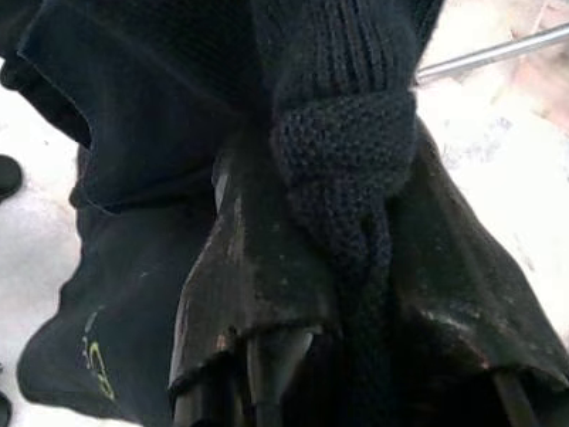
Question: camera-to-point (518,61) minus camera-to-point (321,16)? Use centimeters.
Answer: 97.5 centimeters farther.

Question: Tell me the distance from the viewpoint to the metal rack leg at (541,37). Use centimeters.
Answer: Its depth is about 83.7 centimeters.

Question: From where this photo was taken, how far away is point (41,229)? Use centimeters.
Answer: Close to 74.8 centimeters.

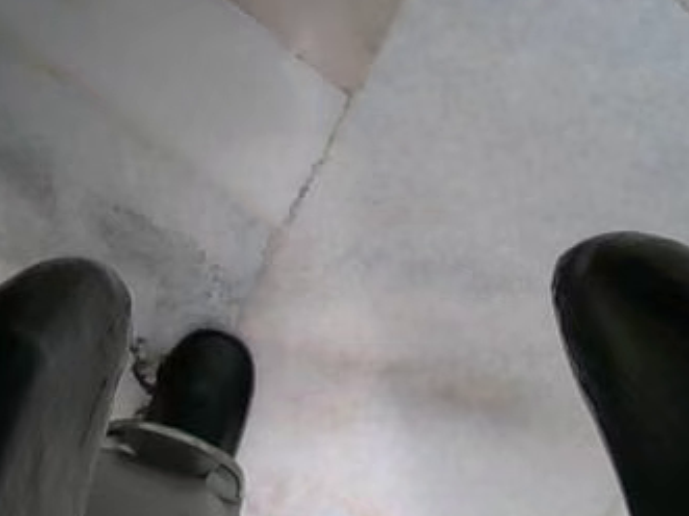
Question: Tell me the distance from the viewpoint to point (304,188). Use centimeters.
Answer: Its depth is about 60.3 centimeters.

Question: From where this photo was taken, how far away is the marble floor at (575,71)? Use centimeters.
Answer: Close to 62.7 centimeters.

